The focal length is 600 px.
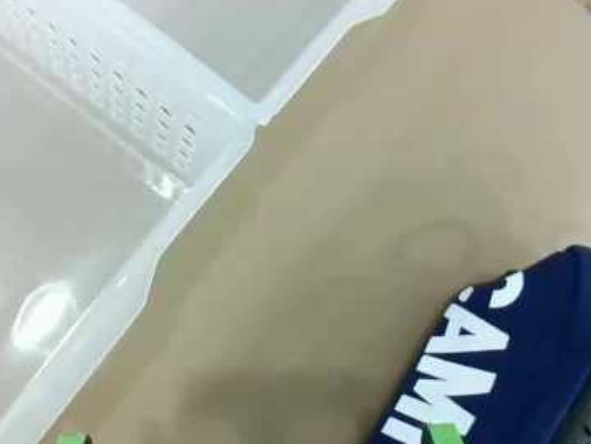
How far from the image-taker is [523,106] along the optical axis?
319 millimetres

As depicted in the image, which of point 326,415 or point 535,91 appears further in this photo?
point 535,91

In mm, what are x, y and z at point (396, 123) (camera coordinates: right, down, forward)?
(51, -50, 297)

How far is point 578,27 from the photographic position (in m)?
0.346

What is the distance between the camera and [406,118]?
0.980 ft

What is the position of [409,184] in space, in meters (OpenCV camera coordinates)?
(0.056, -0.019, 0.291)

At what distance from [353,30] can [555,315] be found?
0.176 metres

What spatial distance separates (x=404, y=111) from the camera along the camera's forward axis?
30.0 centimetres

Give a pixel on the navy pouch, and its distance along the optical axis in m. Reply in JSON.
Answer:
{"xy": [480, 411], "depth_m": 0.217}

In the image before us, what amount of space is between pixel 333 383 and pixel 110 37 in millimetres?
172

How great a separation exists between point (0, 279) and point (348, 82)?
18.9 cm

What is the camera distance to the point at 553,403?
0.190 m

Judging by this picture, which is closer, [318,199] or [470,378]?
[470,378]

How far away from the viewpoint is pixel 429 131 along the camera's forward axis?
300mm

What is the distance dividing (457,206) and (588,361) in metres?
0.118

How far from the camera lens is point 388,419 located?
24.3 cm

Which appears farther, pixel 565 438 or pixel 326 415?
pixel 326 415

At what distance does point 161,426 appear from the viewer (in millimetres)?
239
